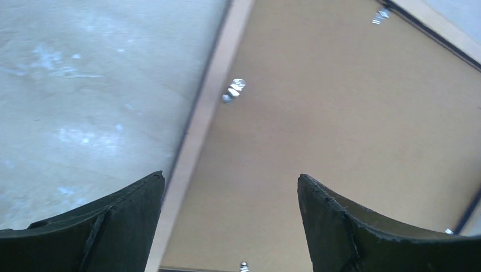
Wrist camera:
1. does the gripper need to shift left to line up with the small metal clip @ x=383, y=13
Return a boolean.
false
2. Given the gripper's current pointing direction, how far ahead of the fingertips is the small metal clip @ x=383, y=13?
159 millimetres
